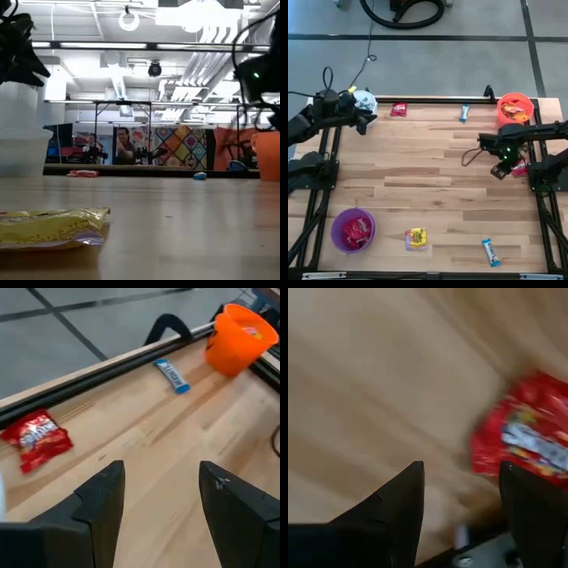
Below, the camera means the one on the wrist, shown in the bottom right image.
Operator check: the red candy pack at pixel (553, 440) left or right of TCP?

Right.

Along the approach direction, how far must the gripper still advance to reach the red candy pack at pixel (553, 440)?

1 in.

